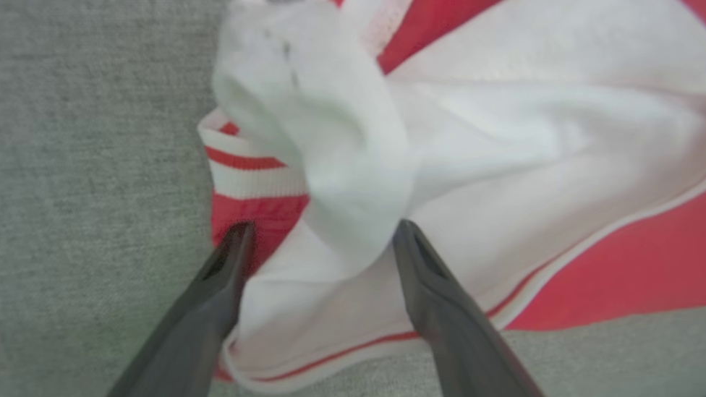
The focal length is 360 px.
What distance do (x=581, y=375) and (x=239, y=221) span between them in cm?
15.2

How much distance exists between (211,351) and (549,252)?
10.4 centimetres

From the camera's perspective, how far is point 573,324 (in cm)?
13.4

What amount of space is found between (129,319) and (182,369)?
0.040m

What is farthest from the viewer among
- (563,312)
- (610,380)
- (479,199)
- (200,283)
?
(610,380)

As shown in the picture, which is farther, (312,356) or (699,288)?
(699,288)

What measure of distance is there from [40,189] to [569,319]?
0.168 metres

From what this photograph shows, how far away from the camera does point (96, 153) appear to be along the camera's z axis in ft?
0.249

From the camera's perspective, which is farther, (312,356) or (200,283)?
(312,356)

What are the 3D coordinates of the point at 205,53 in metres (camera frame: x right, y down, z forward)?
(-0.034, -0.034, 0.079)

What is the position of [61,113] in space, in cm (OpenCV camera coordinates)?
(-6.6, -2.0, 7.2)

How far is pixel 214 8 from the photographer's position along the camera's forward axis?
0.077 meters

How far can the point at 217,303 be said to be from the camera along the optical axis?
7.2 cm

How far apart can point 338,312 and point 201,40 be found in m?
0.081

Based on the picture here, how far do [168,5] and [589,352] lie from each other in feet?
0.602

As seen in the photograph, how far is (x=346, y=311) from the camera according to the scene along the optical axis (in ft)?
0.342

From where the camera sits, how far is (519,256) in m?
0.115

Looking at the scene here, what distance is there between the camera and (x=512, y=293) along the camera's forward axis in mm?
119

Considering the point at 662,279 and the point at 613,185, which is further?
the point at 662,279

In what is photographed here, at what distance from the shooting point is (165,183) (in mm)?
82

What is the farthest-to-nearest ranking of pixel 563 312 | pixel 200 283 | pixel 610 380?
1. pixel 610 380
2. pixel 563 312
3. pixel 200 283

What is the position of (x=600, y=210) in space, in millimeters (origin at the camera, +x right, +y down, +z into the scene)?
(77, 4, 117)

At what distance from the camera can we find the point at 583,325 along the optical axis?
13.8 cm
